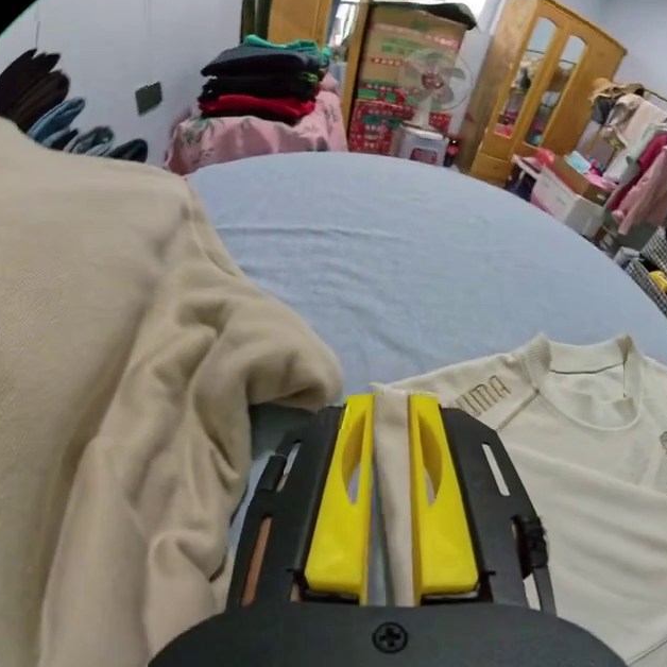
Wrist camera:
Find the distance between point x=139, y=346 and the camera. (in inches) 8 inches
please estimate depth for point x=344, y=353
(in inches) 11 inches
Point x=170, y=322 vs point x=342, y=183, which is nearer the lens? Point x=170, y=322
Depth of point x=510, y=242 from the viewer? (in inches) 17 inches
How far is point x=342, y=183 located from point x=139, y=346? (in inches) 16 inches
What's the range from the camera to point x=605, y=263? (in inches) 18 inches
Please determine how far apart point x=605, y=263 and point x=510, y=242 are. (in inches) 11 inches
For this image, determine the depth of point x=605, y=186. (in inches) 58 inches
